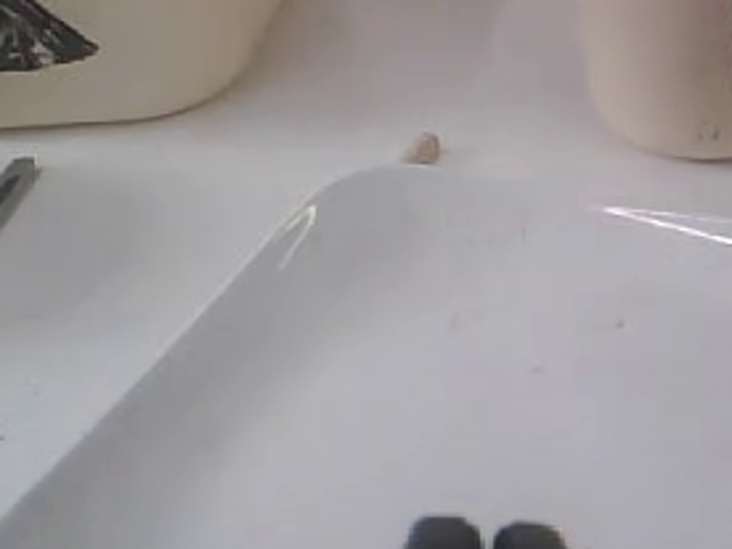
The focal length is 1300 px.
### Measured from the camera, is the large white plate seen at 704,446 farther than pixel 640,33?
no

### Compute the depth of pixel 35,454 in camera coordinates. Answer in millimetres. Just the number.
393

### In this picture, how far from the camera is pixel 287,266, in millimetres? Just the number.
420

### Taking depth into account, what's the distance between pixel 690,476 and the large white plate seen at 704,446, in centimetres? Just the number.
1.1

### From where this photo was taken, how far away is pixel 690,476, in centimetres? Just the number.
32.5

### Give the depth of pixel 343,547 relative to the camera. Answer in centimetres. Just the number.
33.4

